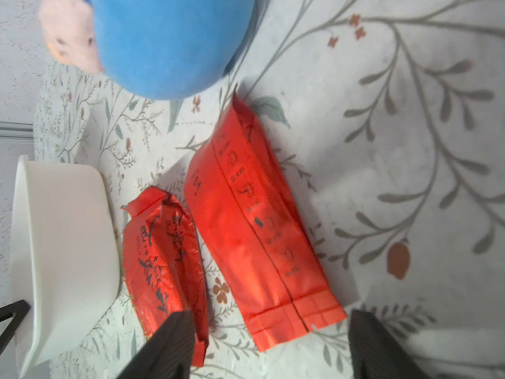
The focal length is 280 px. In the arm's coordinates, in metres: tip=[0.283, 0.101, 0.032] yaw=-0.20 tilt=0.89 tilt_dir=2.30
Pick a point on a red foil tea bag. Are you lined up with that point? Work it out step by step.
Red foil tea bag: pixel (241, 203)
Going straight down, the gripper lands at: (304, 312)
Gap right in the image ≈ -0.028 m
Gap up in the image ≈ 0.037 m
Image right, in the arm's axes = (cos(yaw), sin(yaw)) = (cos(-0.20), sin(-0.20)) = (0.980, -0.199)
Image up, in the arm's axes = (-sin(yaw), cos(yaw)) = (0.199, 0.980)
Move = gap right × image right + gap up × image up = -0.028 × (0.980, -0.199) + 0.037 × (0.199, 0.980) = (-0.020, 0.042) m
Goal = tip + move = (0.283, 0.101) + (-0.020, 0.042) = (0.263, 0.143) m
Distance to move = √((-0.020)² + 0.042²) = 0.047 m
Lined up (within 0.02 m)? 0.047 ≥ 0.02, so no
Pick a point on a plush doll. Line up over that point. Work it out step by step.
Plush doll: pixel (149, 16)
Going straight down, the gripper lands at: (304, 312)
Gap right in the image ≈ -0.030 m
Gap up in the image ≈ 0.100 m
Image right, in the arm's axes = (cos(yaw), sin(yaw)) = (cos(-0.20), sin(-0.20)) = (0.980, -0.199)
Image up, in the arm's axes = (-sin(yaw), cos(yaw)) = (0.199, 0.980)
Move = gap right × image right + gap up × image up = -0.030 × (0.980, -0.199) + 0.100 × (0.199, 0.980) = (-0.009, 0.104) m
Goal = tip + move = (0.283, 0.101) + (-0.009, 0.104) = (0.274, 0.205) m
Distance to move = √((-0.009)² + 0.104²) = 0.104 m
Already lined up (within 0.02 m)? 0.104 ≥ 0.02, so no
